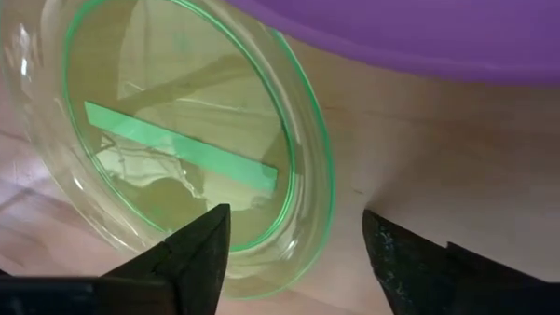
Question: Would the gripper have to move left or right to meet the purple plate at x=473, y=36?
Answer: Right.

